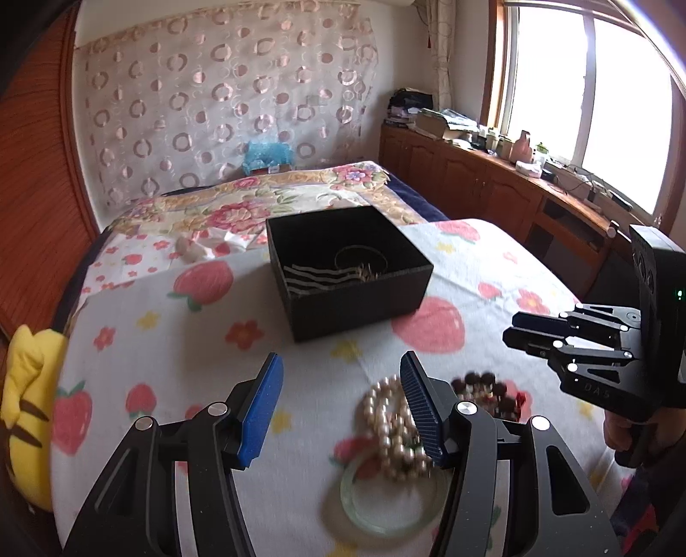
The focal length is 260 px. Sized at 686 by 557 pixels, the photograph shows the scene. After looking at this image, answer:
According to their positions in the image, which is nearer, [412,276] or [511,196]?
[412,276]

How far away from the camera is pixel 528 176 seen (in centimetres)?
103.1

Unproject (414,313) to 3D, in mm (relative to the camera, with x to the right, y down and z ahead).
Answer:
(72, 22, 256)

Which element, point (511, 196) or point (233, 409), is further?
point (511, 196)

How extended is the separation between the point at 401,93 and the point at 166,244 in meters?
1.997

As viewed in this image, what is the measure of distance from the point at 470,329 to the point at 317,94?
2.049 m

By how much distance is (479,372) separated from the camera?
20.6 cm

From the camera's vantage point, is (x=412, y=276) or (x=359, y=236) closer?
(x=412, y=276)

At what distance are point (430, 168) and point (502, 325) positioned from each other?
1699 mm

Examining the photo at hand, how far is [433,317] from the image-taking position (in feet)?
0.832

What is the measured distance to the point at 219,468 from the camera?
0.049m

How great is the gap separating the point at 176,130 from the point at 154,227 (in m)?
1.062

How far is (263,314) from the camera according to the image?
0.244 meters

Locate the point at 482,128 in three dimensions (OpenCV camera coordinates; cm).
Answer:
(98.1, -114.3, 140.1)

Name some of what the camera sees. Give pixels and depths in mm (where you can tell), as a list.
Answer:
- black open box [350,274]
- dark wooden bead bracelet [487,392]
- floral bedspread [257,206]: 1041 mm
- yellow plush toy [28,411]
- pale green bangle [386,506]
- pearl necklace [392,433]

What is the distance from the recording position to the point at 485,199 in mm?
1293

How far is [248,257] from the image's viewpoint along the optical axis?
12.16 inches

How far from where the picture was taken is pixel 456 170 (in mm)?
1418
